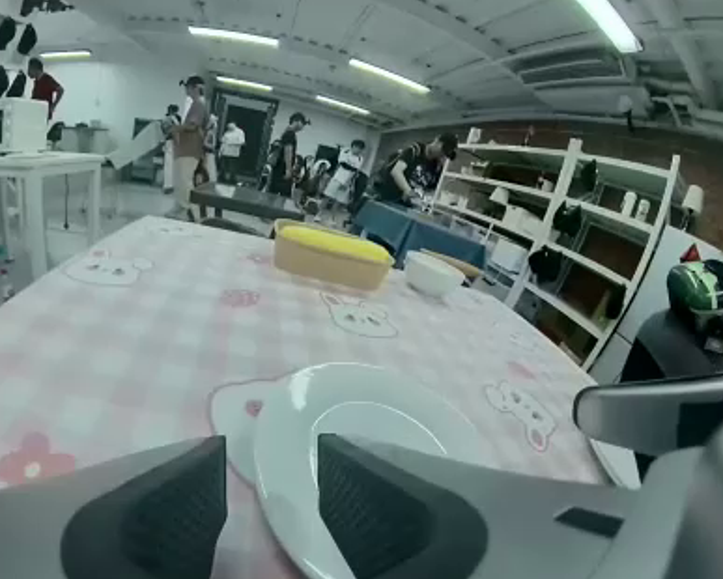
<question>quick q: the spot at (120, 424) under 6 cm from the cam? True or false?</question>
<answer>false</answer>
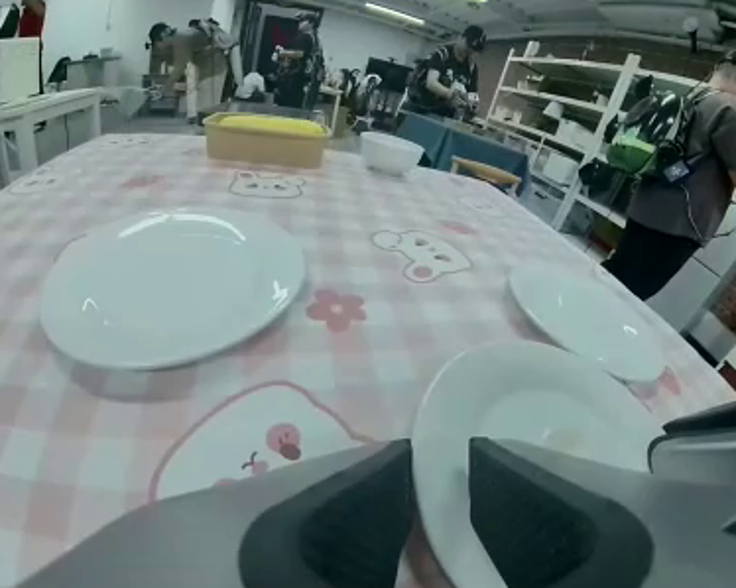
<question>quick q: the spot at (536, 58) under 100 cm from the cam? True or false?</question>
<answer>false</answer>
